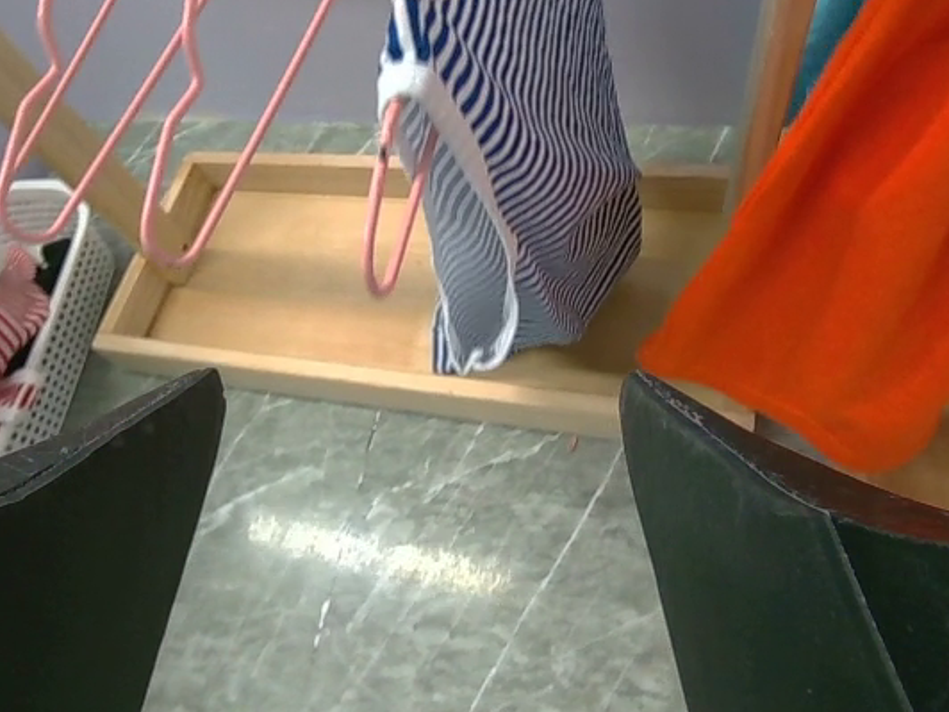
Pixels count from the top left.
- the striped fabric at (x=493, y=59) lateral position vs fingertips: Right: 25 mm.
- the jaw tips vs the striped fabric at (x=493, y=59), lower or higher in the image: Lower.
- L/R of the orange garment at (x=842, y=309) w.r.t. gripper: Right.
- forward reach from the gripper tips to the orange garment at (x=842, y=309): 113 mm.
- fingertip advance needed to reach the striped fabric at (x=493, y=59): 179 mm.
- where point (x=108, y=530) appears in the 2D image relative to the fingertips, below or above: Below.
